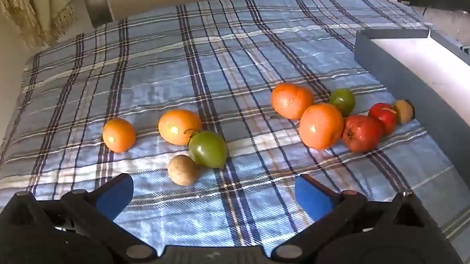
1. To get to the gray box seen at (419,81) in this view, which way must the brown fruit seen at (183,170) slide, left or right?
right
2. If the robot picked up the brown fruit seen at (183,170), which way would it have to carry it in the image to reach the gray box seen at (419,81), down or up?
up
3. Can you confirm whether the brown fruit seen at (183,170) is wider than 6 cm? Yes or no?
no
